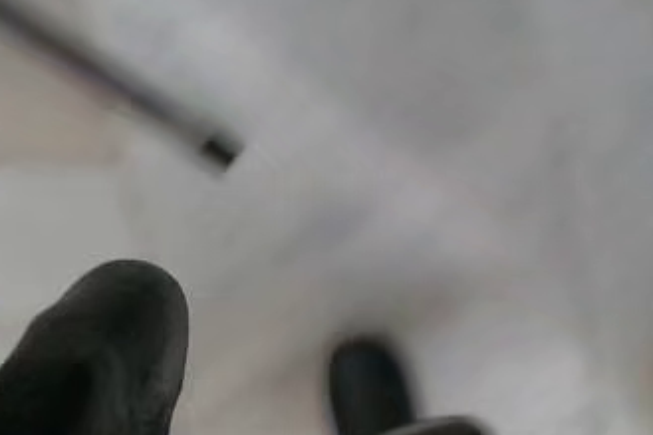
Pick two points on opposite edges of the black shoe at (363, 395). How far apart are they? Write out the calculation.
Real size ≈ 5.7 cm
Edge pixels: (329, 405), (406, 383)
Size in pixels = √((406 - 329)² + (405 - 383)²) = 80 px
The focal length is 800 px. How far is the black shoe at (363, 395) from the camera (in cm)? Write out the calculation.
Depth = focal length · real size / size in pixels = 800 · 5.7 / 80 = 57.0 cm
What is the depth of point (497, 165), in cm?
58.6
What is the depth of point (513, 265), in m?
0.595
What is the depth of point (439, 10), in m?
0.568
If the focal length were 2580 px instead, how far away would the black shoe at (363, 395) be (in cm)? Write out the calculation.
Depth = focal length · real size / size in pixels = 2580 · 5.7 / 80 = 183.8 cm
